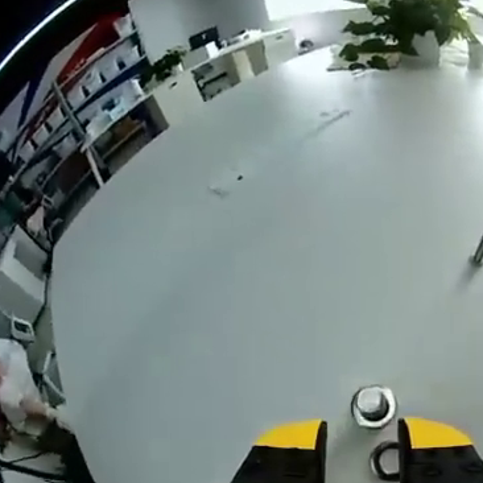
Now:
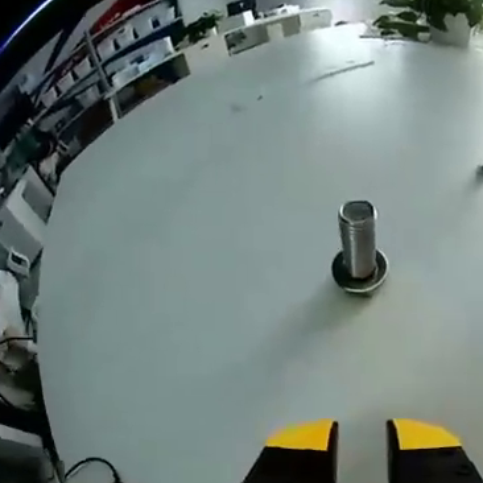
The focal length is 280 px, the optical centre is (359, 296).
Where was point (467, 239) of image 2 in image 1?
[463, 349]
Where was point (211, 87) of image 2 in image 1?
[189, 155]
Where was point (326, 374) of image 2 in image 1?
[360, 482]
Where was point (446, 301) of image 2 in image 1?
[447, 414]
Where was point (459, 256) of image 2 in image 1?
[456, 369]
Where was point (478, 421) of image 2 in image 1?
out of view
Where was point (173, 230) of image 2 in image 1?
[196, 357]
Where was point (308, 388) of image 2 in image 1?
out of view
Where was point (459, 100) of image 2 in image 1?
[445, 156]
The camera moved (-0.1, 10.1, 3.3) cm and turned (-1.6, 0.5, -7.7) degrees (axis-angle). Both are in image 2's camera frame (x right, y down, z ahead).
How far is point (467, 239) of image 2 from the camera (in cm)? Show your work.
In image 1: (463, 349)
Lens distortion: too large to triangulate
Depth ~ 21.2 cm
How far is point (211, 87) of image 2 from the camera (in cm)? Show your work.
In image 1: (189, 155)
Lens distortion: too large to triangulate
Depth ~ 43.7 cm
